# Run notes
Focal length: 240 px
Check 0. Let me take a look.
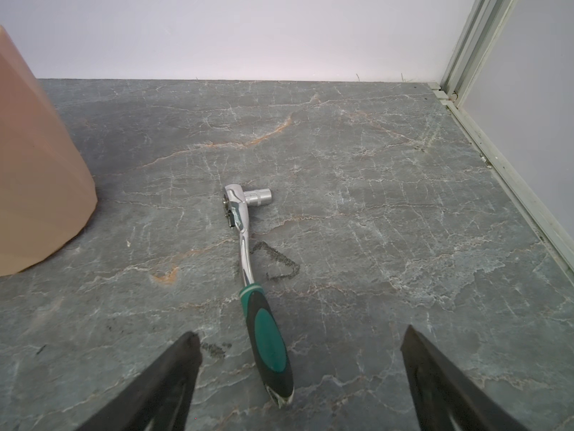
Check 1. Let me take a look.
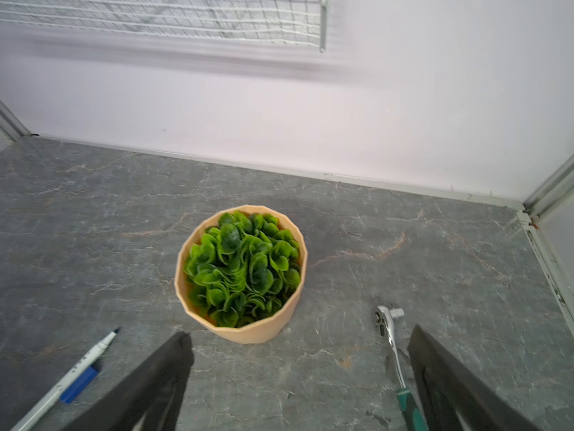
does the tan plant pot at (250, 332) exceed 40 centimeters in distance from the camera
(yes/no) no
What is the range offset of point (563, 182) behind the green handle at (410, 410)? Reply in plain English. Point (563, 182) is farther from the camera than the green handle at (410, 410) by 13.7 centimeters.
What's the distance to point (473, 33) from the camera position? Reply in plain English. Seen from the camera, point (473, 33) lies at a depth of 30.2 centimeters.
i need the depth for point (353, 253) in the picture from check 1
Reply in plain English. From the lens, point (353, 253) in the picture from check 1 is about 39.5 centimeters away.
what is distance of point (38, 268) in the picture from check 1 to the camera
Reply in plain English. The distance between the lens and point (38, 268) in the picture from check 1 is 40.3 centimeters.
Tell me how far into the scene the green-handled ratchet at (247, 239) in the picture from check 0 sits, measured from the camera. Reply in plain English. The green-handled ratchet at (247, 239) in the picture from check 0 has a depth from the camera of 18.3 centimeters.
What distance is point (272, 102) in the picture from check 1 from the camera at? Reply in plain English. The z-distance from the camera to point (272, 102) in the picture from check 1 is 43.5 centimeters.
